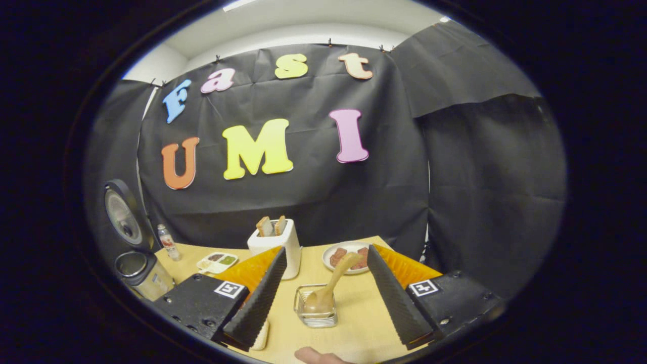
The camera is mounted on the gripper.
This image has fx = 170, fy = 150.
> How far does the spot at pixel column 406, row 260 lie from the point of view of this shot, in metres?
Roughly 0.106 meters
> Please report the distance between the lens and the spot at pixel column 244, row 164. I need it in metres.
Roughly 0.708 meters
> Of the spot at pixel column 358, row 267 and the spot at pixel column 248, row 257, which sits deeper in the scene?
The spot at pixel column 248, row 257
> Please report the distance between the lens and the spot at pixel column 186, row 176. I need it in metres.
Roughly 0.620 meters
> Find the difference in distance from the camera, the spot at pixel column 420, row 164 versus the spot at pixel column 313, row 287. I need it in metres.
Roughly 0.487 meters
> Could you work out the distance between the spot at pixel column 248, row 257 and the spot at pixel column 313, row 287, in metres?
Roughly 0.388 meters
